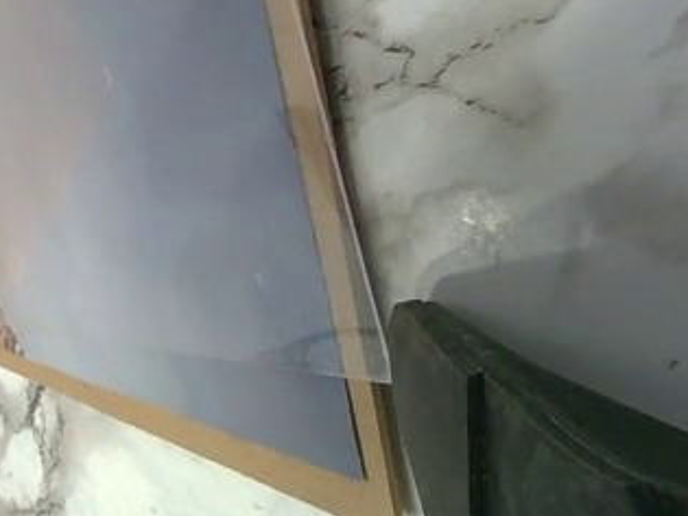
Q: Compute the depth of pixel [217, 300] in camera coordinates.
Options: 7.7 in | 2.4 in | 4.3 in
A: 7.7 in
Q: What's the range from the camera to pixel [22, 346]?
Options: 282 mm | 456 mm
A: 282 mm
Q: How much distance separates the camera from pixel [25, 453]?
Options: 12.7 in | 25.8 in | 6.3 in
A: 12.7 in
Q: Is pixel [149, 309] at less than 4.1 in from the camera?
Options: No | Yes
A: No
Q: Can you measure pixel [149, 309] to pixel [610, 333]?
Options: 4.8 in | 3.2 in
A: 4.8 in
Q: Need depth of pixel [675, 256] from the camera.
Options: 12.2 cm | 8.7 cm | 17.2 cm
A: 12.2 cm
